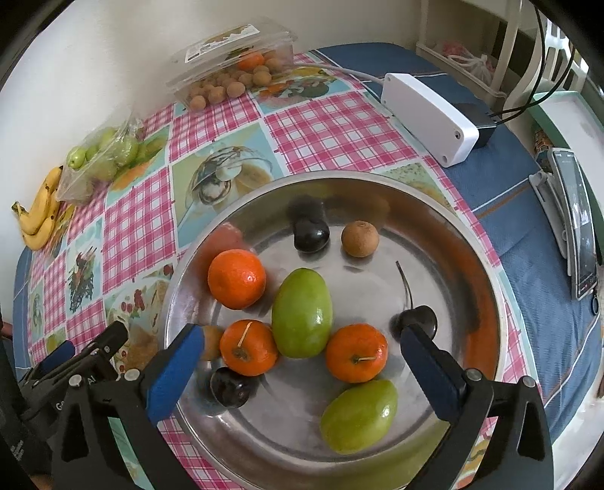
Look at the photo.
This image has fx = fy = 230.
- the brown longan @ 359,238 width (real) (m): 0.026
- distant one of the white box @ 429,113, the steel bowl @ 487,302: white box
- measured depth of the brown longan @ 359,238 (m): 0.145
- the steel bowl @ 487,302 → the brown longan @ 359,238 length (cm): 9.8
